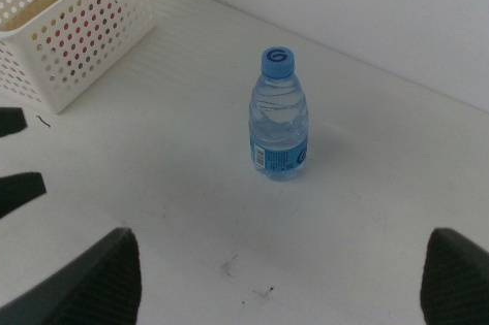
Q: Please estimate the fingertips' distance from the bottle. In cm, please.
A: About 35 centimeters.
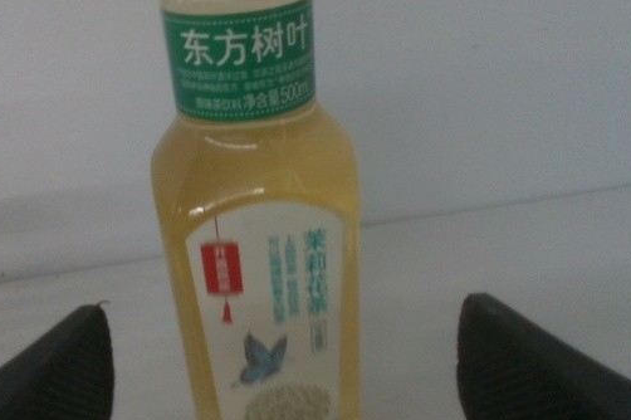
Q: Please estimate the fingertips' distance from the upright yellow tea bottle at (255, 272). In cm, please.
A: About 4 centimeters.
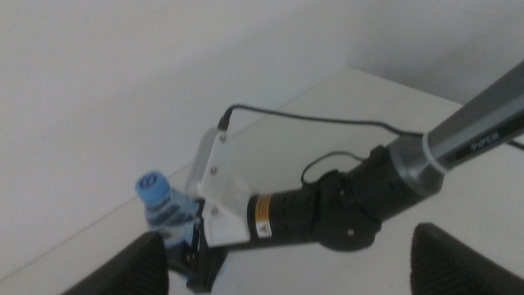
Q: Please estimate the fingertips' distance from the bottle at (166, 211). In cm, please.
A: About 33 centimeters.
